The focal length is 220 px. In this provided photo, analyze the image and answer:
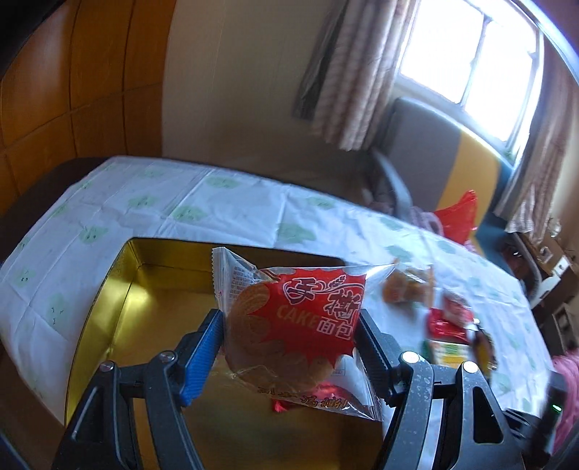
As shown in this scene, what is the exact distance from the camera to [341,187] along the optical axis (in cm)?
138.1

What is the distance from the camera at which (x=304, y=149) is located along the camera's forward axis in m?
1.26

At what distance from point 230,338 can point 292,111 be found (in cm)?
132.9

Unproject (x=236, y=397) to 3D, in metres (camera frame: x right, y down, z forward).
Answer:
(-0.051, 0.142, 0.181)

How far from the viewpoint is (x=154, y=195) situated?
0.37m

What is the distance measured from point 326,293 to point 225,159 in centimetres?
152.2

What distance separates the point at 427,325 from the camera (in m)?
0.29

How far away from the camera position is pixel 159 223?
0.32m

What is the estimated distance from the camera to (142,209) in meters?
0.34

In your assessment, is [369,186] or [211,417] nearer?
[211,417]

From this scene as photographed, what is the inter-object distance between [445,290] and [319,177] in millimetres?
1159

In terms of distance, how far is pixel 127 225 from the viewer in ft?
1.00

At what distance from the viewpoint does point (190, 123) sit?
123.8 cm

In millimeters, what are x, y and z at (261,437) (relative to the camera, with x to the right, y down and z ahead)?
(-25, 176, 156)

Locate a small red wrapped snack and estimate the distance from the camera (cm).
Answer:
(289,397), 9.8 cm

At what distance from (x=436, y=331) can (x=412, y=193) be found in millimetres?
939

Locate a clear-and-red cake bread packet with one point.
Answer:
(293, 318)

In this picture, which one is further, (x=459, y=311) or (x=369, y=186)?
(x=369, y=186)

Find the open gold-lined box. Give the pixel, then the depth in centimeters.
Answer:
(152, 285), 24.4 centimeters

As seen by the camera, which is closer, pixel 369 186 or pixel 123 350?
pixel 123 350
